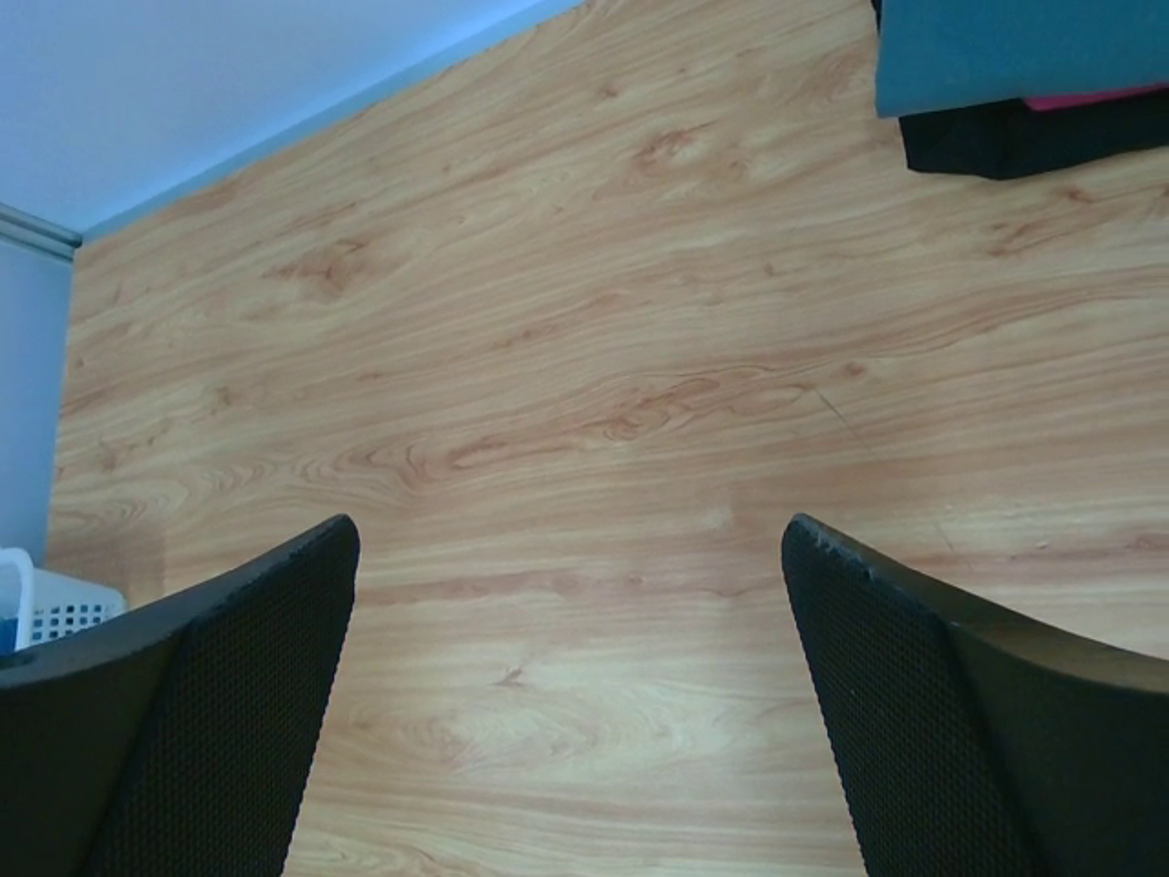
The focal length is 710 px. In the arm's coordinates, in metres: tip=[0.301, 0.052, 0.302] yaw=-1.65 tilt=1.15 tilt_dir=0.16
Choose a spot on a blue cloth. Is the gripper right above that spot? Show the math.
Blue cloth: pixel (952, 53)
Spot straight below the gripper: (810, 572)
Gap right in the image ≈ 0.097 m
Gap up in the image ≈ 0.234 m
Image right, in the arm's axes = (cos(yaw), sin(yaw)) = (cos(-1.65), sin(-1.65)) = (-0.079, -0.997)
Image up, in the arm's axes = (-sin(yaw), cos(yaw)) = (0.997, -0.079)
Move = gap right × image right + gap up × image up = 0.097 × (-0.079, -0.997) + 0.234 × (0.997, -0.079) = (0.226, -0.115) m
Target = tip + move = (0.301, 0.052) + (0.226, -0.115) = (0.527, -0.063) m
Length of the move = √(0.226² + (-0.115)²) = 0.254 m
Lined up (within 0.02 m)? 0.254 ≥ 0.02, so no
